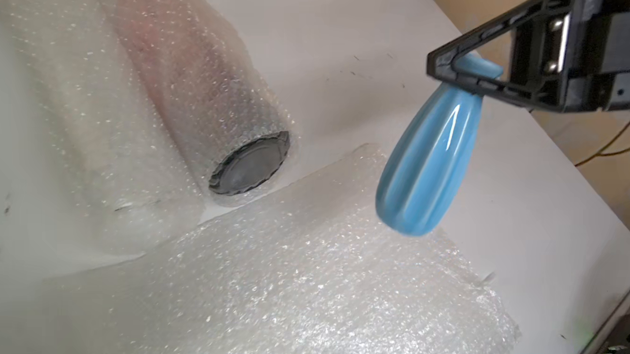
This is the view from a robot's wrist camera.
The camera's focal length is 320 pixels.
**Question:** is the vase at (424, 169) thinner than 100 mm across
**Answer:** Yes.

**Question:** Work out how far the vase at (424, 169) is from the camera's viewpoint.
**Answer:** 0.233 m.

